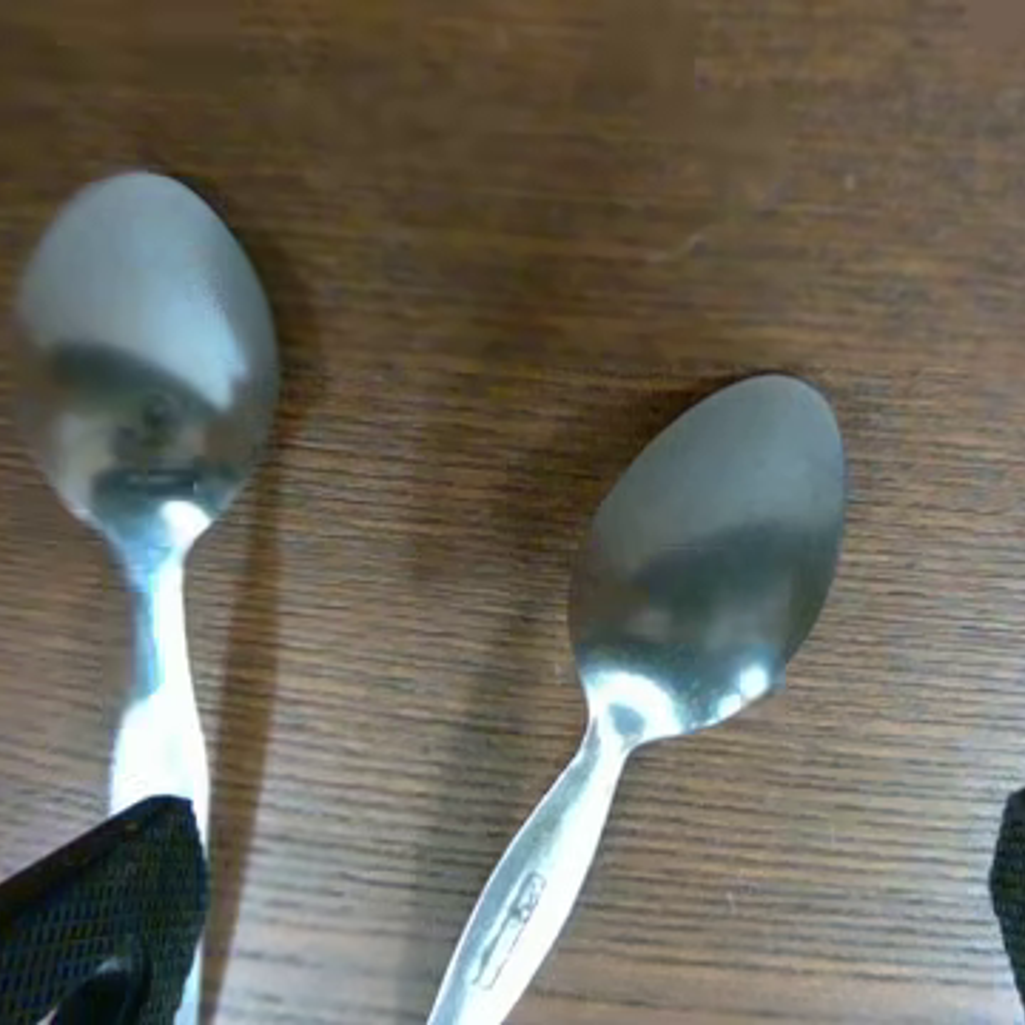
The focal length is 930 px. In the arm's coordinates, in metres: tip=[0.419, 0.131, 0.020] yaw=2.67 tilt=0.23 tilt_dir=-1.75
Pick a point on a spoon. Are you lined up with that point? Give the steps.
Spoon: at (701, 582)
Where the gripper would land: (606, 770)
Gap right in the image ≈ 0.011 m
Gap up in the image ≈ 0.023 m
Image right, in the arm's axes = (cos(yaw), sin(yaw)) = (cos(2.67), sin(2.67)) = (-0.891, 0.454)
Image up, in the arm's axes = (-sin(yaw), cos(yaw)) = (-0.454, -0.891)
Move = gap right × image right + gap up × image up = 0.011 × (-0.891, 0.454) + 0.023 × (-0.454, -0.891) = (-0.020, -0.015) m
Goal = tip + move = (0.419, 0.131) + (-0.020, -0.015) = (0.399, 0.116) m
Distance to move = √((-0.020)² + (-0.015)²) = 0.025 m
Lined up (within 0.02 m)? 0.025 ≥ 0.02, so no
